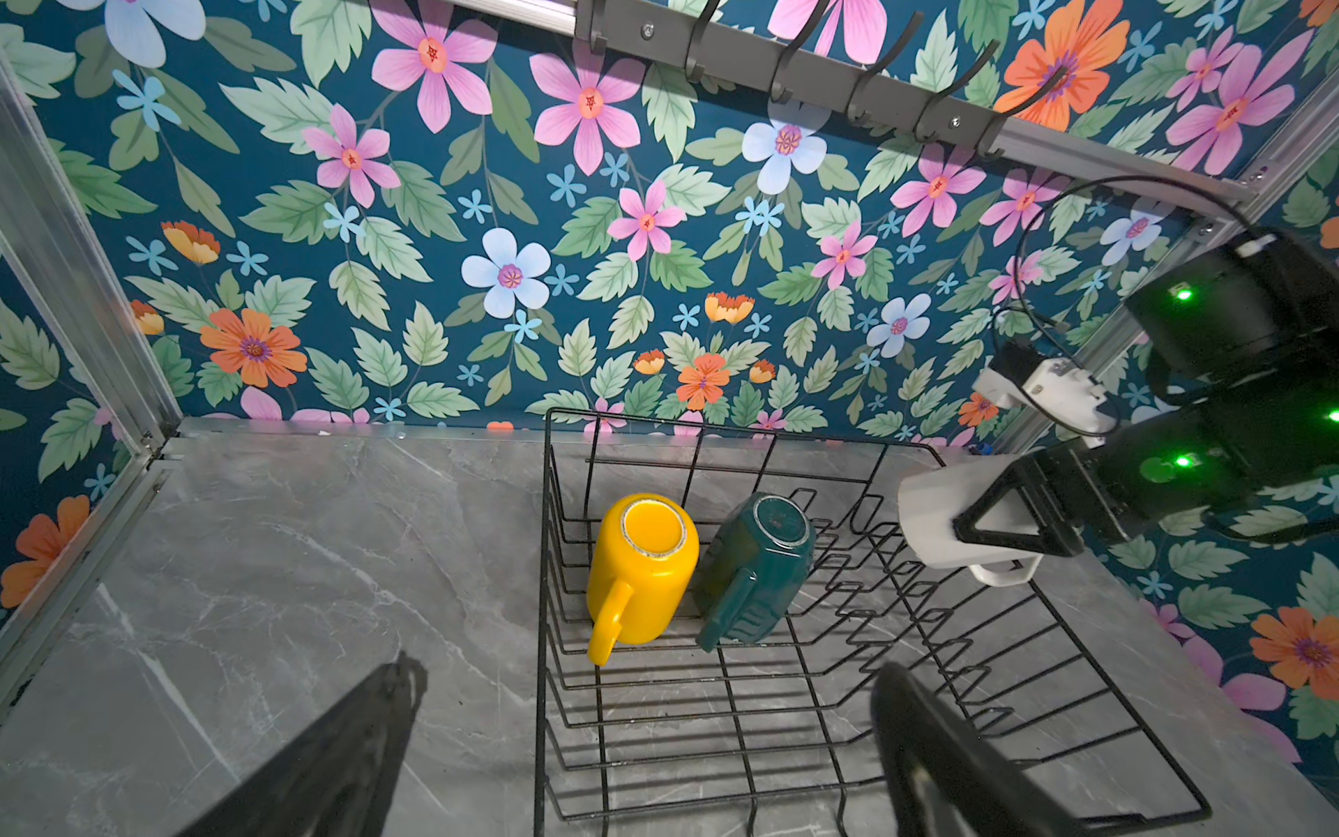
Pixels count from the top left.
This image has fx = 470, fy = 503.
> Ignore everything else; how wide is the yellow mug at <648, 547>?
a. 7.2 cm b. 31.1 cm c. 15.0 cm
a
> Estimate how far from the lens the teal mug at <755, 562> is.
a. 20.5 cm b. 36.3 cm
b
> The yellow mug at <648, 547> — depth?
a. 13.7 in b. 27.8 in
a
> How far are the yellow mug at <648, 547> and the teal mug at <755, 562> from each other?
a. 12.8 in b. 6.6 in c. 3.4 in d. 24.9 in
c
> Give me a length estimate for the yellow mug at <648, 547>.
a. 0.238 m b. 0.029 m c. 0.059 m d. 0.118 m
d
